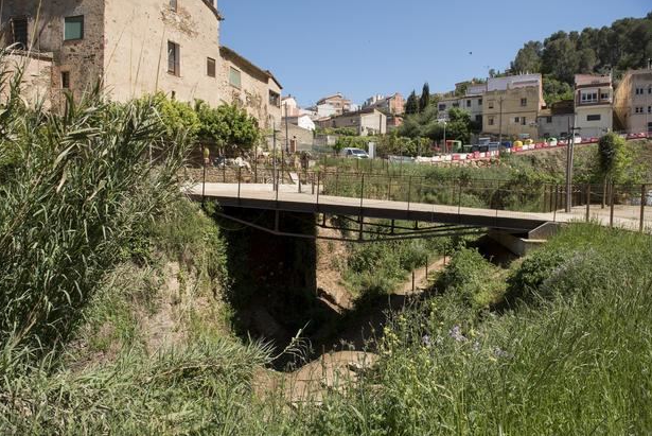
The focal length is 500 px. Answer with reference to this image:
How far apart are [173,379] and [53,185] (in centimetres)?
209

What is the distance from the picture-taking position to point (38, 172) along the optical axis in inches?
151

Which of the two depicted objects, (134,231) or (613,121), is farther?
(613,121)

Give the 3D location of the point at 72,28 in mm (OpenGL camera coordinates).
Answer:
(-11119, 8328, -22011)

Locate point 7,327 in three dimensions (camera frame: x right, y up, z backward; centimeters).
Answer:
(-249, -85, -393)

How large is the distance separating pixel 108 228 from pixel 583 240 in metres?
10.6

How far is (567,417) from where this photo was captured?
320 centimetres

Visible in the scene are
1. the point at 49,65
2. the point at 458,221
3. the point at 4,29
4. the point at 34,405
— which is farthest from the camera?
the point at 49,65

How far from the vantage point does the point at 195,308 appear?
1398 centimetres

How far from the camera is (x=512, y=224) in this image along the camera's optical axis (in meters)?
13.1

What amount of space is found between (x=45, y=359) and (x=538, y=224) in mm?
12037

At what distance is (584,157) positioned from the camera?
4039cm

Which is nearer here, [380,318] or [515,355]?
[515,355]

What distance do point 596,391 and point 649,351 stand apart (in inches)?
25.7

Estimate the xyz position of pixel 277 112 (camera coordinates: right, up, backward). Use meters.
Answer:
(-4.04, 8.70, -41.58)

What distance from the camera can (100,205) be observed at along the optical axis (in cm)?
415

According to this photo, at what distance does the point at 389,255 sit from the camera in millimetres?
21145

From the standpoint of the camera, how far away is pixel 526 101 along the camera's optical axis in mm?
61385

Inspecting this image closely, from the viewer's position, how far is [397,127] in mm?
75059

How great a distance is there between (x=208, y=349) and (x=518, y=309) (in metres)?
4.70

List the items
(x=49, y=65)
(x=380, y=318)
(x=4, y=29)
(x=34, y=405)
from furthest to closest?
(x=49, y=65)
(x=380, y=318)
(x=4, y=29)
(x=34, y=405)

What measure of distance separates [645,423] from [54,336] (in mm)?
4381

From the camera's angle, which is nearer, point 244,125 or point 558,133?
point 244,125
